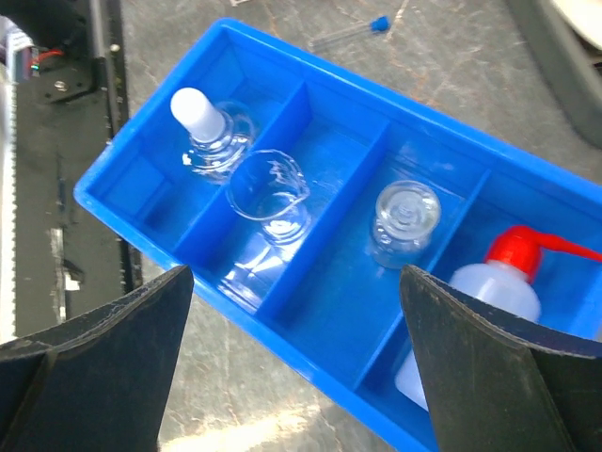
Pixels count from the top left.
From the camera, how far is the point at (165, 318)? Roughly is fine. 120 mm
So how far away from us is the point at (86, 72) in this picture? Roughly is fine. 424 mm
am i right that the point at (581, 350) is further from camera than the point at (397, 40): no
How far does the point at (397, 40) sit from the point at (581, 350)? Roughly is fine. 388 mm
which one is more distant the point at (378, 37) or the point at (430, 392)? the point at (378, 37)
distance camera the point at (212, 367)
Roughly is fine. 312 mm
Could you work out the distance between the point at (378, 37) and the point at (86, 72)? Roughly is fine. 335 mm
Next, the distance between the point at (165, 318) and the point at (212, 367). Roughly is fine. 213 mm
